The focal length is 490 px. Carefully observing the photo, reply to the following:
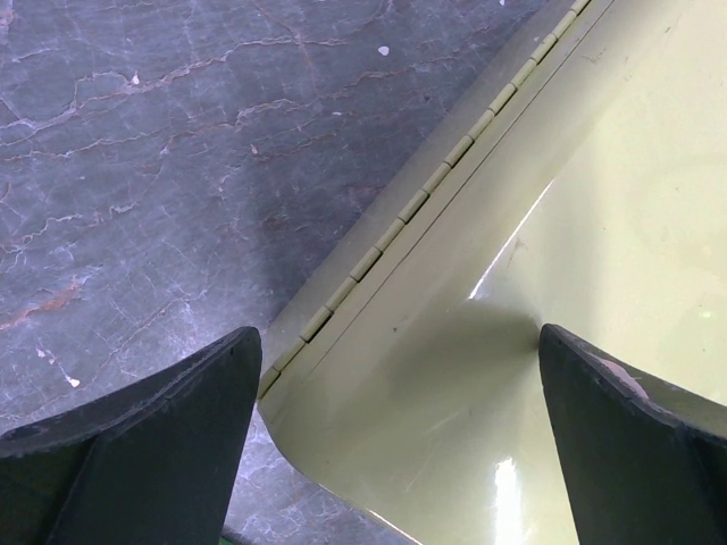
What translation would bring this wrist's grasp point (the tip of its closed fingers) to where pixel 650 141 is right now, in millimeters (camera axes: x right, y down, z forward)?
(82, -61, 1)

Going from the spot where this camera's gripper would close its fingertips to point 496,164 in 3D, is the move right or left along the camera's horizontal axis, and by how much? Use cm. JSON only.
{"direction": "right", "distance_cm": 3.0}

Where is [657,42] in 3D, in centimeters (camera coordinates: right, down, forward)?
(9.2, -7.3, 14.6)

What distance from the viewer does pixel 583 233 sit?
146mm

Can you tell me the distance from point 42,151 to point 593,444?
1.078 feet

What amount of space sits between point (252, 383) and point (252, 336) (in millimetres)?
13

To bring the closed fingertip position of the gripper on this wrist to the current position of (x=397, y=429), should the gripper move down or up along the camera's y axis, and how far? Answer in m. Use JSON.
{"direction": "down", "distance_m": 0.025}

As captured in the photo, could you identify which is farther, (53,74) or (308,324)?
(53,74)

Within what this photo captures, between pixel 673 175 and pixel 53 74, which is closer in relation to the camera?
pixel 673 175

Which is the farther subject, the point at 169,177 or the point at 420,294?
the point at 169,177

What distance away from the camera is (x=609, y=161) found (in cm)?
14.6

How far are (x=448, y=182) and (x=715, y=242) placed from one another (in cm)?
10.1

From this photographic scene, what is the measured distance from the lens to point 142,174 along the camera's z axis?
31.2 cm

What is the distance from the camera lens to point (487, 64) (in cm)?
34.3

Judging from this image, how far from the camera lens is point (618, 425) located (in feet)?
0.297

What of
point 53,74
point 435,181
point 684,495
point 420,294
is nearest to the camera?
point 684,495

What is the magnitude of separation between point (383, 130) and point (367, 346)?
9.13 inches

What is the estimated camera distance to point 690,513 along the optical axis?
0.068 metres

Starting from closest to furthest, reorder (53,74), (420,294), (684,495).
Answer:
(684,495), (420,294), (53,74)

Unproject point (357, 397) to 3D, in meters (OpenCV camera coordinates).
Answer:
(-0.001, 0.034, 0.133)

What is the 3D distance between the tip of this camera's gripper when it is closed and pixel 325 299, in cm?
2.7

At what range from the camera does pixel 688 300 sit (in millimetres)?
164

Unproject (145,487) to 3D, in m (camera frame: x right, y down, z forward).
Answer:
(-0.036, 0.036, 0.084)

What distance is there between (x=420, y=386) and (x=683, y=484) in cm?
7.4

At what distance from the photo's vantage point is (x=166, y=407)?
0.299 ft

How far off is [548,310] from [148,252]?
25.3 cm

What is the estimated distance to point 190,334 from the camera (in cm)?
31.9
